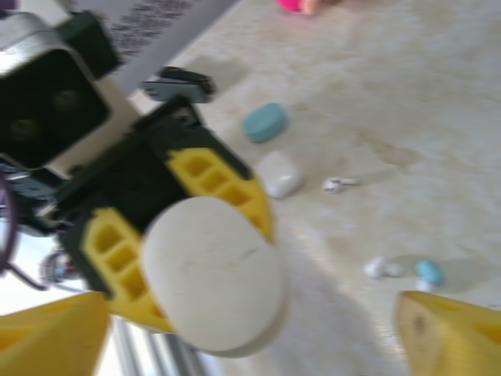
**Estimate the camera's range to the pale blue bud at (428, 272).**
24.8 cm

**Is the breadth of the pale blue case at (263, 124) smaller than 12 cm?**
Yes

